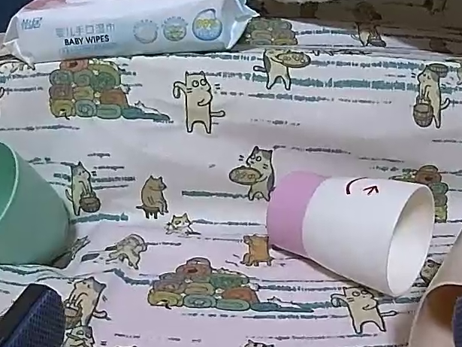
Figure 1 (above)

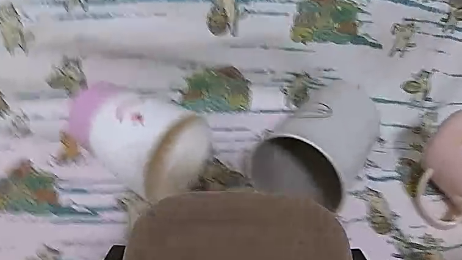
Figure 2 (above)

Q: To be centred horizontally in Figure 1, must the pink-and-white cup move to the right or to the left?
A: Left
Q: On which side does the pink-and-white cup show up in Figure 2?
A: Left
